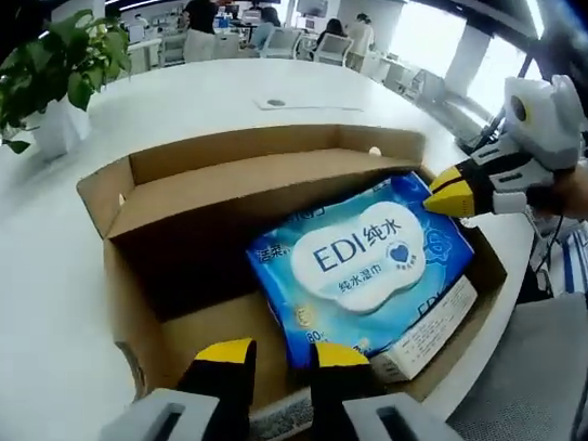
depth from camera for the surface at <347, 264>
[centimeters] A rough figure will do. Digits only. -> 15
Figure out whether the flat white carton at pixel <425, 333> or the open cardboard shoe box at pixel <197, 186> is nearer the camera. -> flat white carton
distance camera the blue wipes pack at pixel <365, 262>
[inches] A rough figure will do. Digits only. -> 6
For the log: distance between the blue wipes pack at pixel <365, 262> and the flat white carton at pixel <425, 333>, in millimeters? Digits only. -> 68
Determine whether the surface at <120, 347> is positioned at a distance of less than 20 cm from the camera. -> Yes.
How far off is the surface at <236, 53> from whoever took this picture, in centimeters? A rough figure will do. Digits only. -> 221
